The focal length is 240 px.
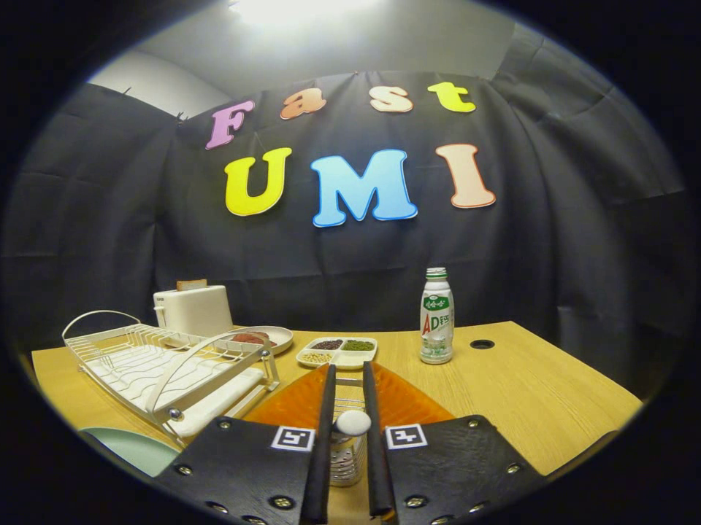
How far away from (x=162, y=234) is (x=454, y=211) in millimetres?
1178

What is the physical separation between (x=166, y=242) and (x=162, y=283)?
208 mm

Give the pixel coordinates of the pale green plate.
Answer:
(130, 448)

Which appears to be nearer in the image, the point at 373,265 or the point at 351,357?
the point at 351,357

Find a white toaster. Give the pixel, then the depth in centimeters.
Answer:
[193, 310], 48.0 centimeters

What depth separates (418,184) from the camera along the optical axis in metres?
0.710

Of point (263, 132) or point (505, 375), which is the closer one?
point (505, 375)

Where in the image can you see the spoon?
(352, 421)

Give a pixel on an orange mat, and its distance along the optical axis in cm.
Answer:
(298,402), 8.9 cm

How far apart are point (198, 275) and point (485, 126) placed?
1317mm

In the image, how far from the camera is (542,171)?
0.600 metres

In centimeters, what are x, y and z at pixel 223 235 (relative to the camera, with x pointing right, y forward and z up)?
(-48.1, 81.6, 12.1)

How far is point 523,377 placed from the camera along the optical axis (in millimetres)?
239

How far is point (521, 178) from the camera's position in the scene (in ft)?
2.073

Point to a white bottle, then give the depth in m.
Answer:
(437,314), 0.350 m

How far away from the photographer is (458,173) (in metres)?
0.686

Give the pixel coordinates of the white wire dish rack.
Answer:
[170, 368]

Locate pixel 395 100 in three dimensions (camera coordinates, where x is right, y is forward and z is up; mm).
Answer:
(179, 744, 764)

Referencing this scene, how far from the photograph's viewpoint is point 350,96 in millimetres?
776

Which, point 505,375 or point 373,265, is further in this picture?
point 373,265

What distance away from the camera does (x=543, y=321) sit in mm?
577

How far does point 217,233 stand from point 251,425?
921 millimetres

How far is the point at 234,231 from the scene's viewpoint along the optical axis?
81.2 cm
